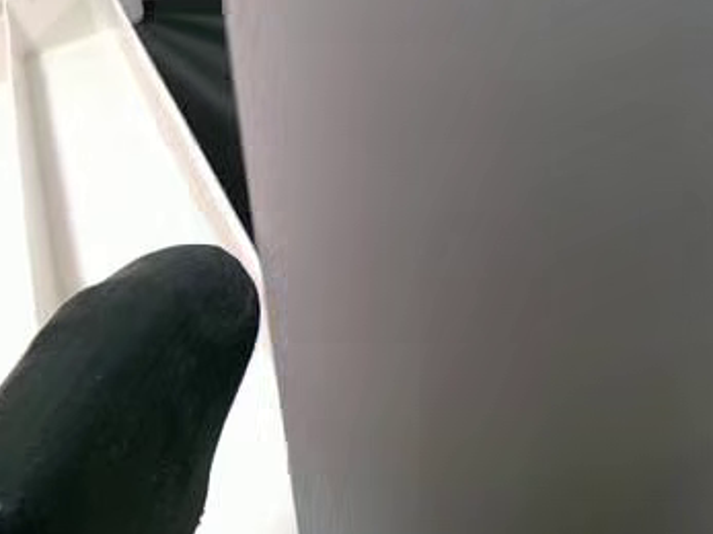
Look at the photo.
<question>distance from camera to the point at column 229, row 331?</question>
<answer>8.3cm.</answer>
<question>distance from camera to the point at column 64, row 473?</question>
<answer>6.4cm.</answer>
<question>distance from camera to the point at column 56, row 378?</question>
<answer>6.9cm.</answer>
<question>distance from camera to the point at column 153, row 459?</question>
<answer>7.2cm.</answer>
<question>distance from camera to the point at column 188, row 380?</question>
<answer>7.8cm.</answer>
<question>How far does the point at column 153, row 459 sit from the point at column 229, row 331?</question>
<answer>1.5cm.</answer>
